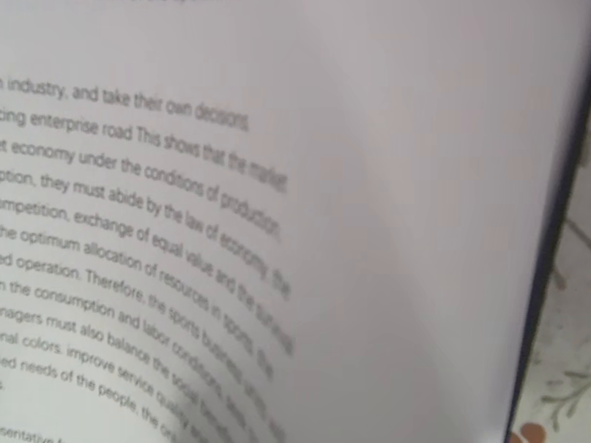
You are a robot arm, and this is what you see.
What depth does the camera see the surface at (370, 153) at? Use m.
0.103 metres or so.

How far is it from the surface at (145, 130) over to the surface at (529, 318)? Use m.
~0.092 metres

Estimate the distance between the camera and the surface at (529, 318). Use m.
The surface at (529, 318) sits about 0.117 metres away.

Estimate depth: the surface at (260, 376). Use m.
0.113 metres or so.

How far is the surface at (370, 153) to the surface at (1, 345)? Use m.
The distance is about 0.097 metres.

